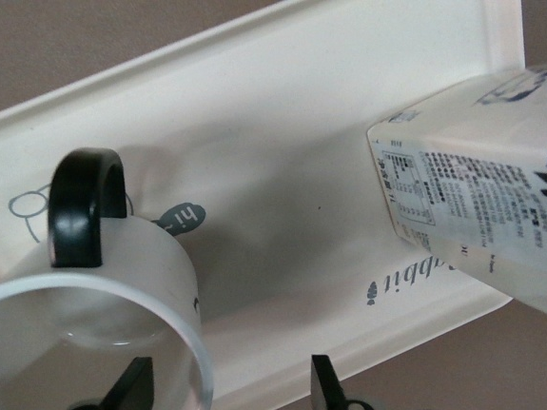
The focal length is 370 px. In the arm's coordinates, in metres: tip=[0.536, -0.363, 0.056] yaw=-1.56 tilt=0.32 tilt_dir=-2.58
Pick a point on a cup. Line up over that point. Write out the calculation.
Cup: pixel (45, 340)
Where the gripper would land: (220, 299)
Gap right in the picture ≈ -0.094 m
Gap up in the picture ≈ -0.001 m
Picture right, in the arm's axes = (cos(yaw), sin(yaw)) = (cos(-1.56), sin(-1.56)) = (0.011, -1.000)
Picture up, in the arm's axes = (-sin(yaw), cos(yaw)) = (1.000, 0.011)
Move = gap right × picture right + gap up × picture up = -0.094 × (0.011, -1.000) + (-0.001) × (1.000, 0.011) = (-0.002, 0.094) m
Target = tip + move = (0.536, -0.363) + (-0.002, 0.094) = (0.534, -0.269) m
Distance to move = √((-0.002)² + 0.094²) = 0.094 m
Lined up before moving (within 0.02 m)? 0.094 ≥ 0.02, so no
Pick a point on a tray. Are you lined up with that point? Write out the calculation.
Tray: pixel (237, 126)
Where the gripper would land: (220, 299)
Gap right in the picture ≈ 0.014 m
Gap up in the picture ≈ 0.101 m
Picture right, in the arm's axes = (cos(yaw), sin(yaw)) = (cos(-1.56), sin(-1.56)) = (0.011, -1.000)
Picture up, in the arm's axes = (-sin(yaw), cos(yaw)) = (1.000, 0.011)
Move = gap right × picture right + gap up × picture up = 0.014 × (0.011, -1.000) + 0.101 × (1.000, 0.011) = (0.101, -0.013) m
Target = tip + move = (0.536, -0.363) + (0.101, -0.013) = (0.637, -0.376) m
Distance to move = √(0.101² + (-0.013)²) = 0.102 m
Lined up (within 0.02 m)? 0.102 ≥ 0.02, so no
